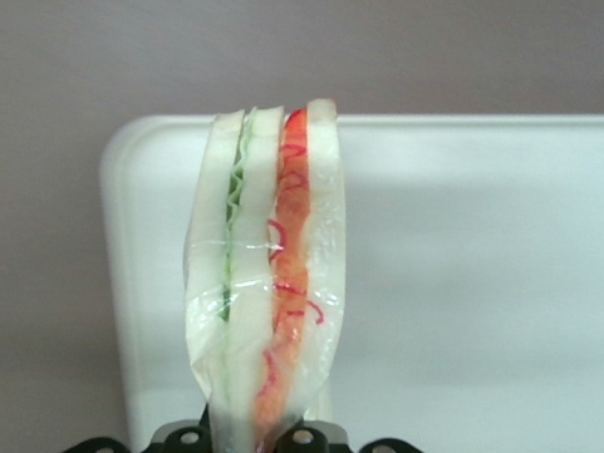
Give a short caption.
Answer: Wrapped sandwich above a white tray
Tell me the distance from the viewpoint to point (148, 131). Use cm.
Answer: The depth is 26.7cm.
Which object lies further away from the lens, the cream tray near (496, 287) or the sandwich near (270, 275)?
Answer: The cream tray, I'd say.
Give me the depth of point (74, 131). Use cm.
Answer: About 26.5cm.
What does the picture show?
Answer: A gripper at the bottom edge holds a plastic-wrapped sandwich with green and orange-red fillings over a white tray on a grey surface.
